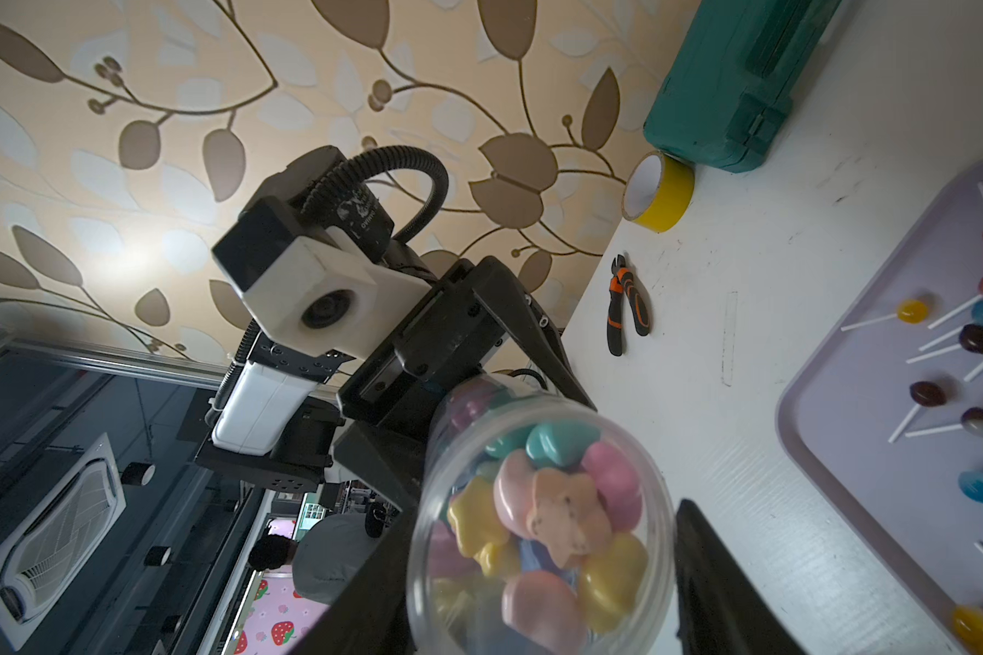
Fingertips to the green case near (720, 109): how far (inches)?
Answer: 16.2 inches
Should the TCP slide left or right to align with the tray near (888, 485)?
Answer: Right
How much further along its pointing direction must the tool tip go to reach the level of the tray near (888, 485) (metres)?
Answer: 0.100 metres
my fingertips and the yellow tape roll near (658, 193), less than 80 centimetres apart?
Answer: Yes
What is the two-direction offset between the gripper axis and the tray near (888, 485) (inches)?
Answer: Right: 8.6 inches, then down: 3.9 inches
